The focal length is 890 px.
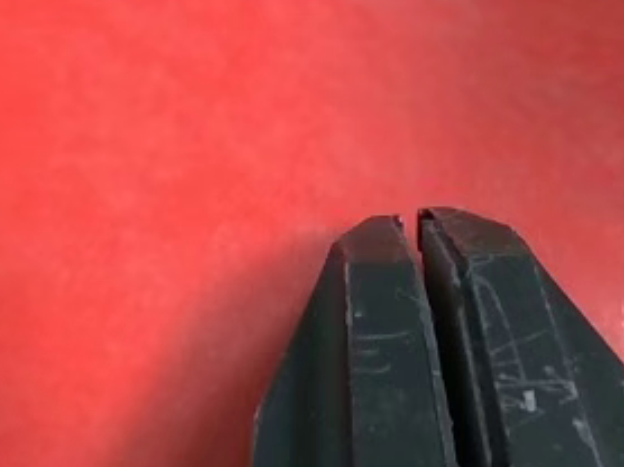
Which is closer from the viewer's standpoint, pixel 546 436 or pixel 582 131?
pixel 546 436

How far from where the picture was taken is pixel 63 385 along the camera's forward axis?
0.098 m

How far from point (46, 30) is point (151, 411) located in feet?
0.184

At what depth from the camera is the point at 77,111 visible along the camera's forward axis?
0.114 metres

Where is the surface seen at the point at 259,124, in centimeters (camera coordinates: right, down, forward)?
(-0.7, -1.5, 11.7)

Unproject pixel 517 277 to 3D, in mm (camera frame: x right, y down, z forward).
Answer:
(18, 4, 78)

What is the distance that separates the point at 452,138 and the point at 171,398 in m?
0.052

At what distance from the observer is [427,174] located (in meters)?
0.118

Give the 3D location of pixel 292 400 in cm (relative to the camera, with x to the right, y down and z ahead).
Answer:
(-0.2, 1.3, 7.2)

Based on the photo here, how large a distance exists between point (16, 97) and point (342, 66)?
0.044m

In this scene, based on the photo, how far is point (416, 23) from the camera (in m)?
0.130

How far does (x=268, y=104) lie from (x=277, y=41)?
0.038ft

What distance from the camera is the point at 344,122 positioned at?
120 mm

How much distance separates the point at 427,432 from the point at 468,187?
0.058 m

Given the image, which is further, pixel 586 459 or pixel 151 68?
pixel 151 68

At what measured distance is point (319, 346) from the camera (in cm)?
7.6

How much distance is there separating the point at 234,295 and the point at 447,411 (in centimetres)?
4.3

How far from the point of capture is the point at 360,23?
0.129 m

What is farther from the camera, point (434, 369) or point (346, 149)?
point (346, 149)

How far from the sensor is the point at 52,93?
4.54 inches

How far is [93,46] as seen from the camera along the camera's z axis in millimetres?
120
